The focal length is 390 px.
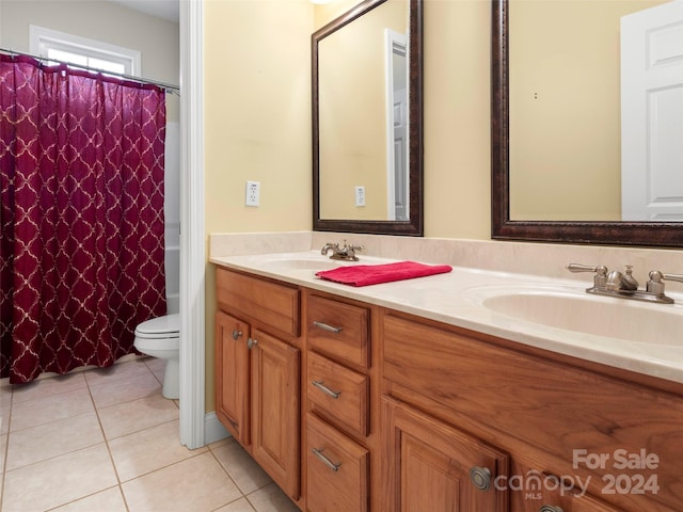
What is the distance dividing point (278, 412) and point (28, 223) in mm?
1932

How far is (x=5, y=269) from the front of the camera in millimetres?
2230

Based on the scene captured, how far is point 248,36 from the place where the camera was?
1.80m

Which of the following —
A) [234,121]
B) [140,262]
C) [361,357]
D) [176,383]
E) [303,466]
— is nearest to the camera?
[361,357]

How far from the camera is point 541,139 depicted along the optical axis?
1173mm

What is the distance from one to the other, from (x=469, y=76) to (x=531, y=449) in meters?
1.18

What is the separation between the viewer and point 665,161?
96 centimetres

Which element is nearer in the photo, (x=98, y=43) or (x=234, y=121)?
(x=234, y=121)

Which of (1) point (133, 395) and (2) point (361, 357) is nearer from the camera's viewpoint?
(2) point (361, 357)

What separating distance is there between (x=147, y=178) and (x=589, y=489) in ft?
9.16

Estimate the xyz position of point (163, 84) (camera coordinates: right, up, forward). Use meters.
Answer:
(-1.21, 1.17, 2.66)

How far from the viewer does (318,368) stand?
1.08 meters

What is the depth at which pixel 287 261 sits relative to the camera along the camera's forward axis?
65.8 inches

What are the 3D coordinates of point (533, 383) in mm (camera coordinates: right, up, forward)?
(299, -199, 609)

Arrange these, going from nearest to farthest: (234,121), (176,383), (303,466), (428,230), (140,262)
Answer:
1. (303,466)
2. (428,230)
3. (234,121)
4. (176,383)
5. (140,262)

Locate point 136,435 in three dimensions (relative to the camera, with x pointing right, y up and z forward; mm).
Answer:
(-944, -826, 1792)

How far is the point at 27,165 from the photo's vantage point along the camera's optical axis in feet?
7.14

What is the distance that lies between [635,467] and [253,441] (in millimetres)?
1218

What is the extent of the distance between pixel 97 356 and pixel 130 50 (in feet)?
7.33

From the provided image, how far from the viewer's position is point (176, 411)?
2.05m

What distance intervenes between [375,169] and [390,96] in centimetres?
30

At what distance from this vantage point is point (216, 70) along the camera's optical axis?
1.71 metres

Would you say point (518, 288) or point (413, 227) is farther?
point (413, 227)
